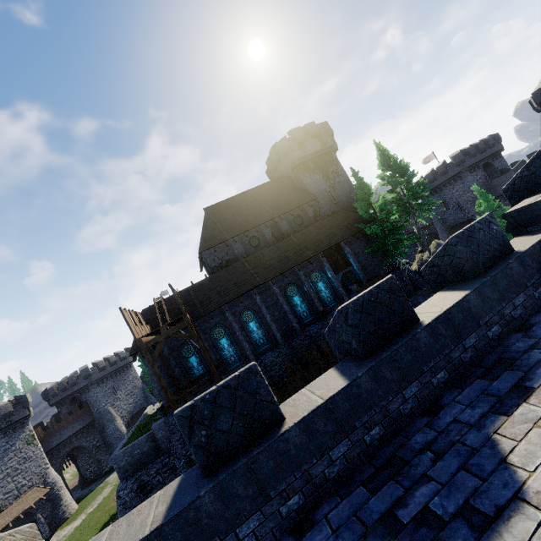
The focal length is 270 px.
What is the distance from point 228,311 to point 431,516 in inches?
878

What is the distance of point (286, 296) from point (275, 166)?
19195mm

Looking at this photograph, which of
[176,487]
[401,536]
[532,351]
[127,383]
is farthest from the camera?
[127,383]

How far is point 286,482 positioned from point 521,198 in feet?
30.3

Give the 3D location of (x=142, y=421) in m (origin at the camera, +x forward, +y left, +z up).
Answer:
(26.47, 12.53, -14.76)

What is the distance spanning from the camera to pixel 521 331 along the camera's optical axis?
493cm

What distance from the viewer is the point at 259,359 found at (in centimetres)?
2469

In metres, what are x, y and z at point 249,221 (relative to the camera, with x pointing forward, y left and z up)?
(30.44, 2.33, 5.56)

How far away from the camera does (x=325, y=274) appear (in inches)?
1094

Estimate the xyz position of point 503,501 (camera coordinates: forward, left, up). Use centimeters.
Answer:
(262, -225, -224)

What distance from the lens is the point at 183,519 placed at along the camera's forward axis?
3336mm

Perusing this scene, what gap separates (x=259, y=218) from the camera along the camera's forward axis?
100 ft

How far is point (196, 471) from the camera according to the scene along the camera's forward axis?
406 centimetres

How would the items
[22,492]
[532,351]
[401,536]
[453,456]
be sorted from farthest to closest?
1. [22,492]
2. [532,351]
3. [453,456]
4. [401,536]

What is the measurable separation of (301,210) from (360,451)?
29.1 metres

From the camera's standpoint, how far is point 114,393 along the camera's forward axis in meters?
49.8

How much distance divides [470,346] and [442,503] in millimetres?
2801

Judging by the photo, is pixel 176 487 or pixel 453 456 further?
pixel 176 487

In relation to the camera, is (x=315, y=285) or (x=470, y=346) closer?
(x=470, y=346)

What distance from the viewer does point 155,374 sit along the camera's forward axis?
16219mm

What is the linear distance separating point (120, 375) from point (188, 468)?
4018cm

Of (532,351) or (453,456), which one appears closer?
(453,456)

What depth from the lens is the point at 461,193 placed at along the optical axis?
46000 mm
